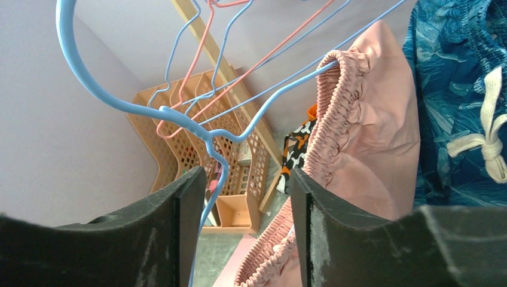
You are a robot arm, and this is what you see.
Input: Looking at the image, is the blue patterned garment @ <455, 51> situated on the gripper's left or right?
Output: For the blue patterned garment @ <455, 51>, it's right.
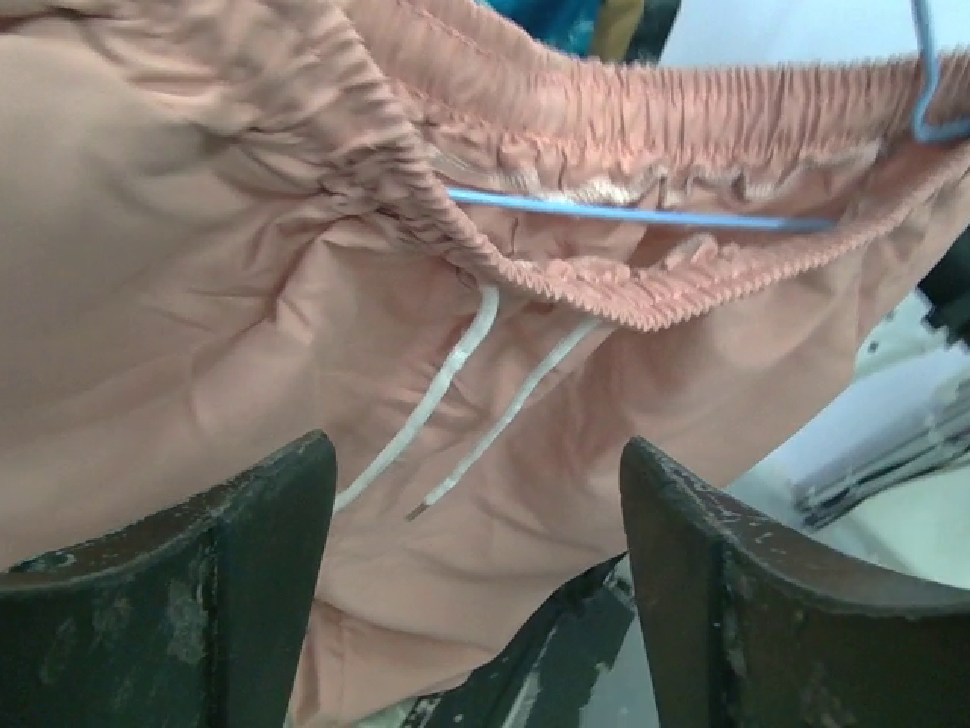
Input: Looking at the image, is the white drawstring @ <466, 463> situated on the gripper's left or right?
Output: For the white drawstring @ <466, 463>, it's left.
